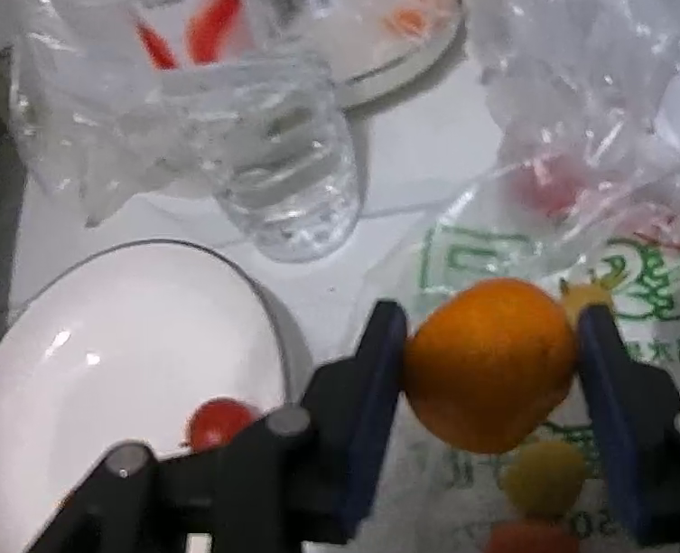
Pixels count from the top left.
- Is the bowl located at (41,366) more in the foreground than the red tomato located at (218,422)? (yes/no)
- No
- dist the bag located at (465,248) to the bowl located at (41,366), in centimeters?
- 21.7 centimeters
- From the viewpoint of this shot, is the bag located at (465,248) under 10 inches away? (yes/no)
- Yes
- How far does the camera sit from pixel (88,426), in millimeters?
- 236 millimeters
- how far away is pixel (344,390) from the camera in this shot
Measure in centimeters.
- 9.7 centimeters
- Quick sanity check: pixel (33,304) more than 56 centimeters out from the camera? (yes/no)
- No
